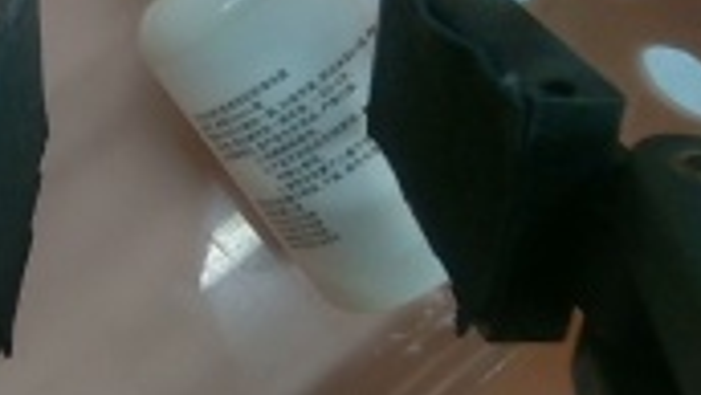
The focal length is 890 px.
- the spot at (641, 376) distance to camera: 7.7 centimeters
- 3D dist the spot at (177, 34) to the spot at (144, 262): 4.4 centimeters
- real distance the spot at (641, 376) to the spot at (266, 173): 5.6 centimeters
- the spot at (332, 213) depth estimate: 11.9 centimeters
